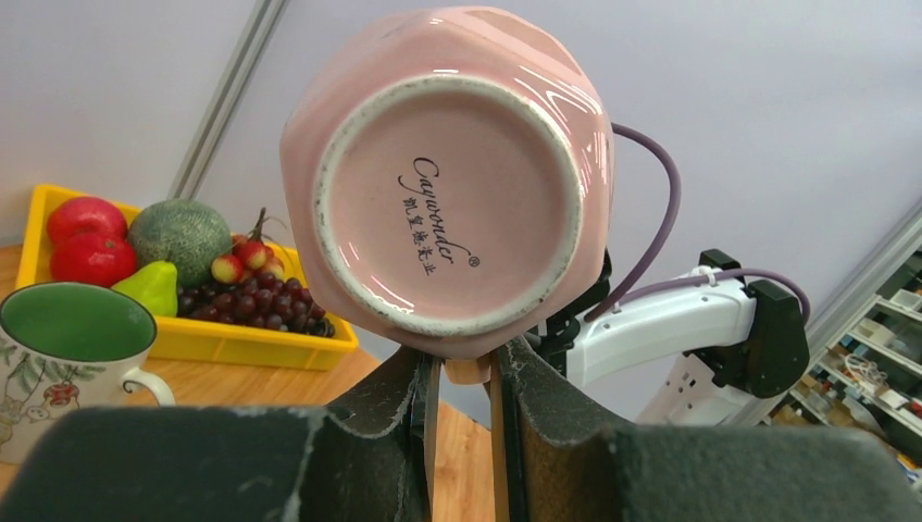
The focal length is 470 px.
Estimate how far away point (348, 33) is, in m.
0.746
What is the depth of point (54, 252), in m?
0.512
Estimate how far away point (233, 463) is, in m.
0.032
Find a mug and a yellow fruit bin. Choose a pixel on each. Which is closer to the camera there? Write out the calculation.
Mug: at (446, 152), depth ≈ 8.6 cm
Yellow fruit bin: at (194, 339), depth ≈ 52.8 cm
Depths: 8.6 < 52.8
Closer: mug
